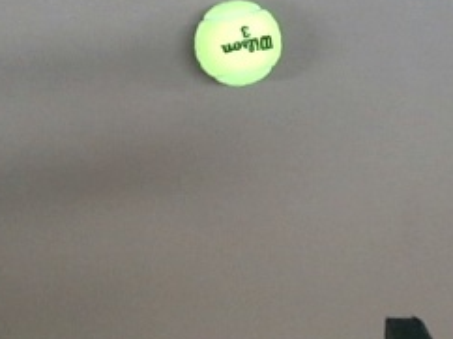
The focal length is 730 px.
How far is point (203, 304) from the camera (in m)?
0.658
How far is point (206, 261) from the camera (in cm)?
65.0
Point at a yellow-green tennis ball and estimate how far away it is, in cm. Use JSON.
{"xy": [238, 36], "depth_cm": 55.1}
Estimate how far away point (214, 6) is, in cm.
60.8
